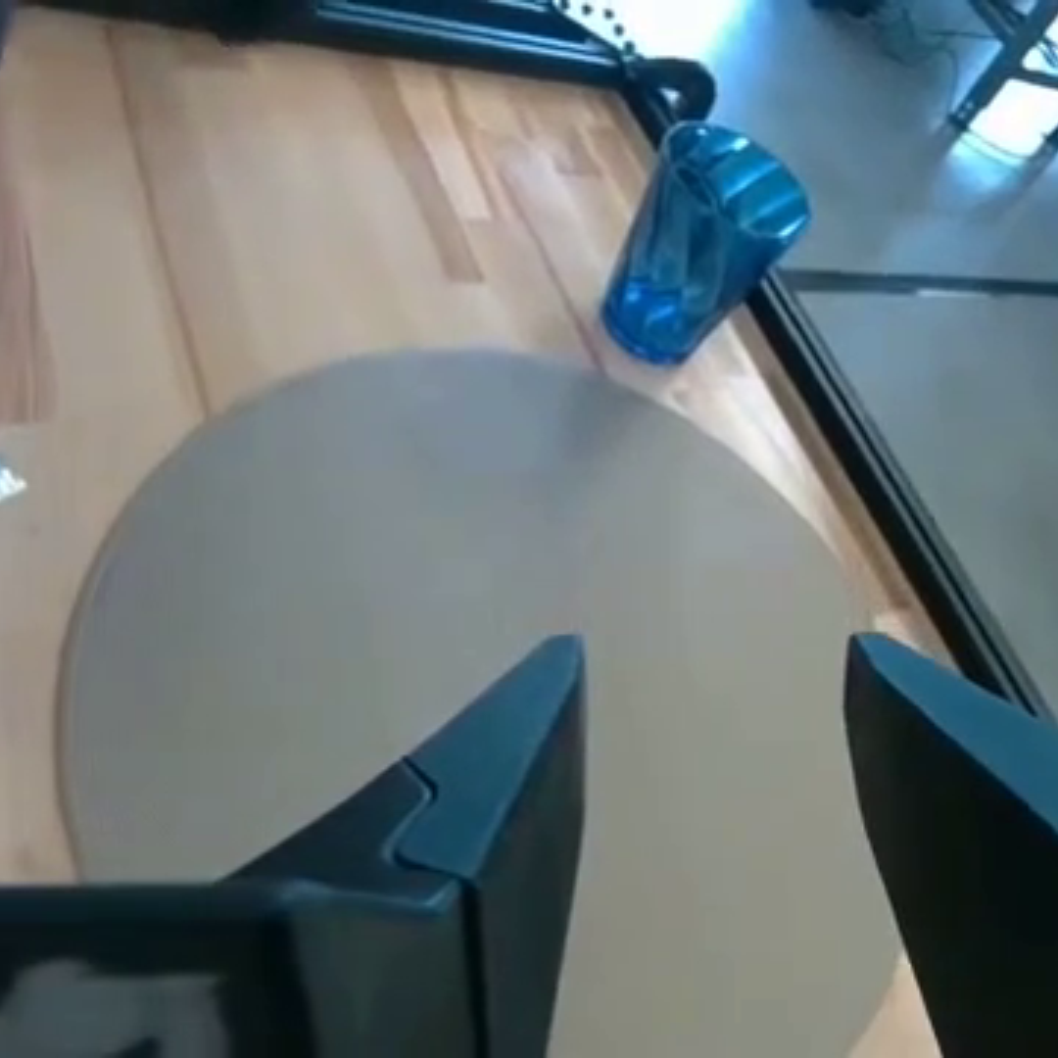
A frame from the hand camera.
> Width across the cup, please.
77 mm
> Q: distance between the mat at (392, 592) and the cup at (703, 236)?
242 mm
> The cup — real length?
133 mm
